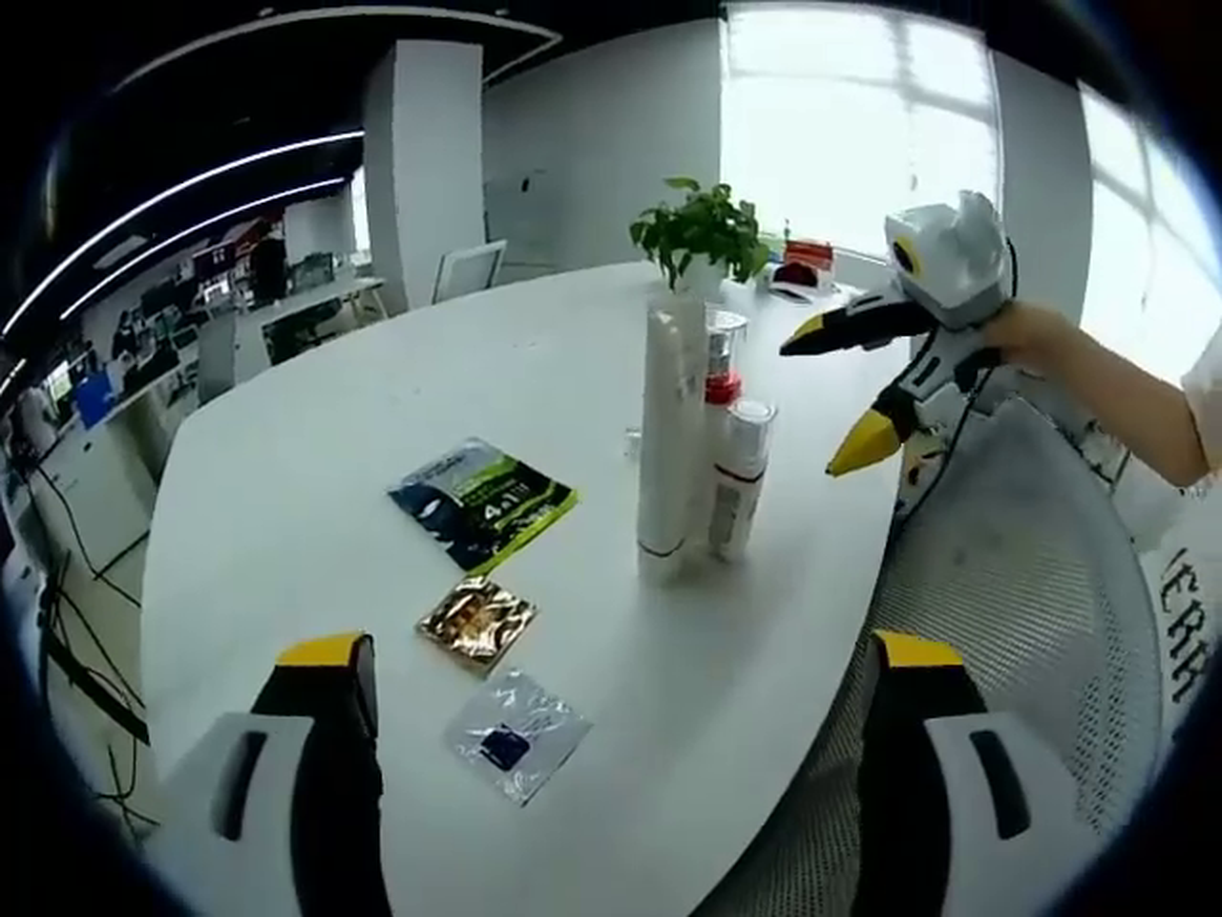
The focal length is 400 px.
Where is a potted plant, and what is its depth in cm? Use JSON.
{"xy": [701, 239], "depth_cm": 91.1}
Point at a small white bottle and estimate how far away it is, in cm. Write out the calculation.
Pixel: (739, 467)
Edges: (714, 474), (761, 485)
Size in pixels = sqrt((761 - 714)^2 + (485 - 474)^2) = 48 px
Real size: about 3.0 cm
Depth = focal length * real size / size in pixels = 400 * 3.0 / 48 = 25.0 cm
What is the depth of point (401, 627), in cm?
22.9
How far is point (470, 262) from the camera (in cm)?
119.6
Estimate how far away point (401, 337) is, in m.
0.782
